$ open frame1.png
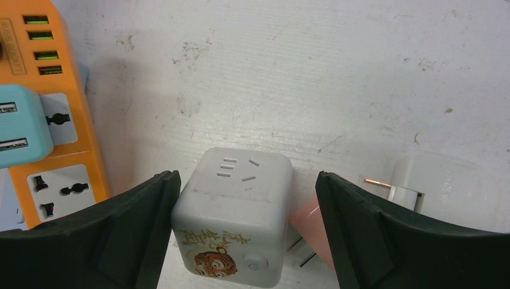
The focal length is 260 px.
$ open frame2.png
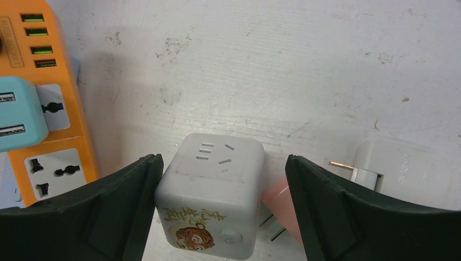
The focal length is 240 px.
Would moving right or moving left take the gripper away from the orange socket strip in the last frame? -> Right.
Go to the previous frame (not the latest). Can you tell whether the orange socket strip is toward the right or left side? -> Left.
